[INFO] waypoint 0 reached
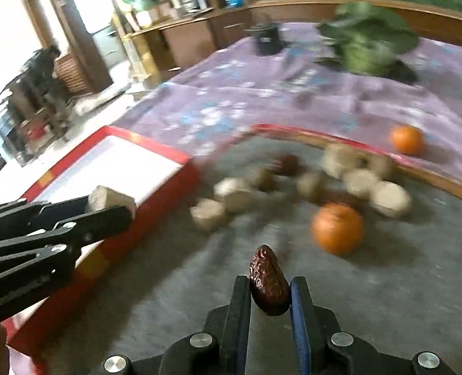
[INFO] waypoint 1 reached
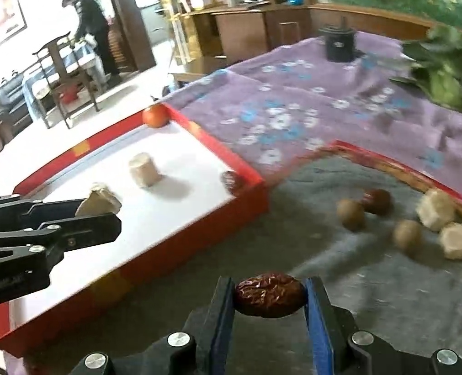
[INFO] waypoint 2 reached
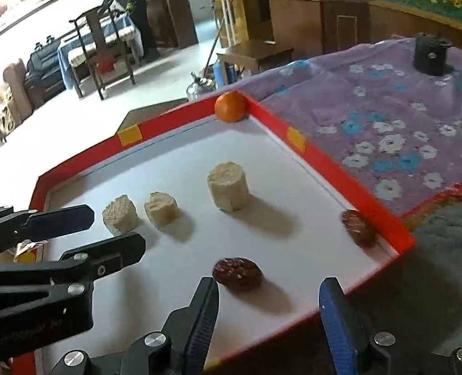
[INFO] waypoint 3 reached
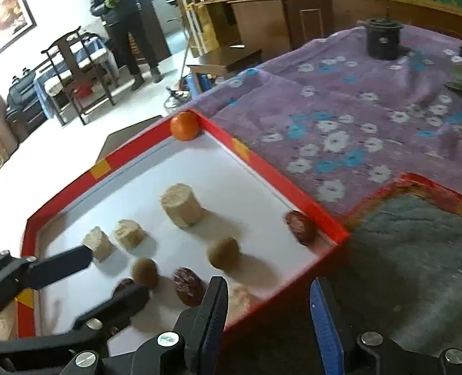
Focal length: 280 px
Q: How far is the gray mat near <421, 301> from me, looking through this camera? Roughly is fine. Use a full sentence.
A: Looking through the camera, the gray mat near <421, 301> is about 0.13m away.
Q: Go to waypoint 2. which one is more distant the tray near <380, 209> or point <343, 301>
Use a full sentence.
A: Between the tray near <380, 209> and point <343, 301>, the greater distance from the camera belongs to the tray near <380, 209>.
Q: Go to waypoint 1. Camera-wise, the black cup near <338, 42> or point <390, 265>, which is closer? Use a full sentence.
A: Looking at the black cup near <338, 42> and point <390, 265>, what sits nearer the lens is point <390, 265>.
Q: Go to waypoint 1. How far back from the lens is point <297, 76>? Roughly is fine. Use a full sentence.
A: Point <297, 76> has a depth from the camera of 0.43m.
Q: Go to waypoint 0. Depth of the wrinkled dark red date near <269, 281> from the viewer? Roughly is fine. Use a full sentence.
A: The camera's distance to the wrinkled dark red date near <269, 281> comes out to 0.11m.
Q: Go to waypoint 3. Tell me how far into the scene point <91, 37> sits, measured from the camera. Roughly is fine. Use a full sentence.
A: Point <91, 37> appears at a camera distance of 2.71m.
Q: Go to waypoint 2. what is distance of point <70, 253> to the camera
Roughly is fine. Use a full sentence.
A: Point <70, 253> sits 0.12m from the camera.
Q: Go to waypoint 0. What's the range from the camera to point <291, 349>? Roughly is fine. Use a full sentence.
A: The scene depth at point <291, 349> is 0.15m.
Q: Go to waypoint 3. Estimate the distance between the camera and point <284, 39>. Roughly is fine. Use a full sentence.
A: The depth of point <284, 39> is 1.36m.
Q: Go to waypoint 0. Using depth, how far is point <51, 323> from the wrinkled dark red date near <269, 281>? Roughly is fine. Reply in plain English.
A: Straight-line distance, point <51, 323> to the wrinkled dark red date near <269, 281>: 0.22m.
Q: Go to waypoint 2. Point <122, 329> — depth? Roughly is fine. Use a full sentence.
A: Looking through the camera, point <122, 329> is about 0.16m away.
